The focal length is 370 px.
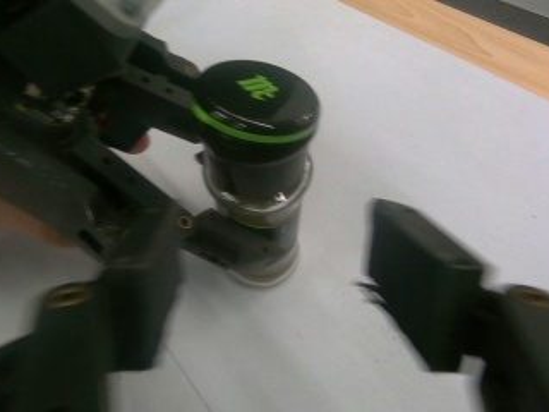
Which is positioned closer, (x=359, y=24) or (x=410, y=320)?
(x=410, y=320)

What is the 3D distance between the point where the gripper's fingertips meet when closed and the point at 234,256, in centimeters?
3.6

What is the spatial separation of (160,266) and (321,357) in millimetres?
129

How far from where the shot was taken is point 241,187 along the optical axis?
0.414 feet

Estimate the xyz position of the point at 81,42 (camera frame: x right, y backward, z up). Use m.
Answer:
(-0.044, -0.081, 0.038)

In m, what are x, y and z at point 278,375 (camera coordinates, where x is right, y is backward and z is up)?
(0.002, -0.173, -0.078)

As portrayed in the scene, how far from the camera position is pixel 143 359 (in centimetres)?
7.0

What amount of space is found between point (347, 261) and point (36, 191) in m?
0.15

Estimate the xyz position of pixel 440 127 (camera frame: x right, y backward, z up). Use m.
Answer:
(0.111, -0.262, 0.053)

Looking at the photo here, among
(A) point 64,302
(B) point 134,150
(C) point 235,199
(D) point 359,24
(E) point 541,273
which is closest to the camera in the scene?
(A) point 64,302

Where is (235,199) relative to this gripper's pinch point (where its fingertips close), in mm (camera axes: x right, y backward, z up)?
(-12, -18, 9)

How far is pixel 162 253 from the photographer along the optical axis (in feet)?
0.24

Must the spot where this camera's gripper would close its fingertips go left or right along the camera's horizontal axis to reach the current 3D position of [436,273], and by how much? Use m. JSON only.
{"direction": "right", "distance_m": 0.031}

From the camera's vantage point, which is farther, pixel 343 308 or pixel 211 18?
pixel 211 18

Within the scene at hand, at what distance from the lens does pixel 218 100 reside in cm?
10.7

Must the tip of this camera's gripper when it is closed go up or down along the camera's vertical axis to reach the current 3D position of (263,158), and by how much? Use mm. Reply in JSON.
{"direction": "up", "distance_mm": 20}

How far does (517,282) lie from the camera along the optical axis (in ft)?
0.66

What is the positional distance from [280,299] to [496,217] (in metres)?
0.13

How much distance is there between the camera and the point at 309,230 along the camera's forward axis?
21.6cm

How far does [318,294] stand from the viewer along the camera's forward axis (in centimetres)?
19.5

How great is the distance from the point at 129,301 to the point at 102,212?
52 millimetres

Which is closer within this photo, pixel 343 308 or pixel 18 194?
pixel 18 194

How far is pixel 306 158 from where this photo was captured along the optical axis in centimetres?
13.2

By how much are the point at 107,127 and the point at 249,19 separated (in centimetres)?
22.9

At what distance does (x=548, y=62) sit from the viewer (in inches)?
13.19

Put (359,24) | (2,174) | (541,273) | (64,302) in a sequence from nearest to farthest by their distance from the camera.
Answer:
(64,302)
(2,174)
(541,273)
(359,24)

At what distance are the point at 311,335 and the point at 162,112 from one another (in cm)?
12.5
